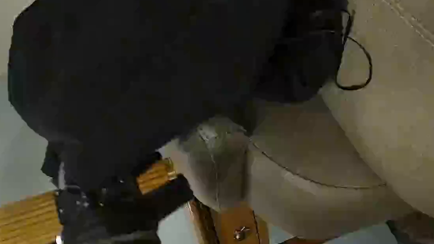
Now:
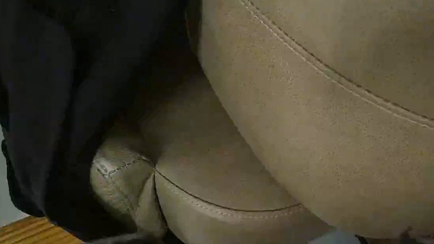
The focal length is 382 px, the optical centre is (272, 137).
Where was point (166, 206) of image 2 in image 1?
[253, 176]
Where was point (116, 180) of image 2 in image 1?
[214, 147]
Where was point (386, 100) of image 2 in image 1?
out of view
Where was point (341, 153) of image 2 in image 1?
out of view
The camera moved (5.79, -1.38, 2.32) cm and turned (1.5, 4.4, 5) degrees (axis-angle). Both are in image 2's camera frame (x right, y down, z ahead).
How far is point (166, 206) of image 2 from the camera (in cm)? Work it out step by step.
Match in image 1: (253, 176)
Lens distortion: small
With the camera's turn undone = (253, 176) rotated by (-1.5, -4.4, -5) degrees = (227, 189)
Parallax in x = 227 - 166 = 61 px
Pixels from centre = 227 - 272 = -45 px
Depth = (focal length * move right - pixels from centre * move ahead) / parallax = (382 * 5.79 - (-45) * 2.32) / 61 = (2211.78 - (-104.4)) / 61 = 2316.18 / 61 = 38.0 cm
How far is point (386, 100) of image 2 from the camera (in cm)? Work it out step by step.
Match in image 1: out of view, so can't triangulate
Estimated depth: about 19.5 cm
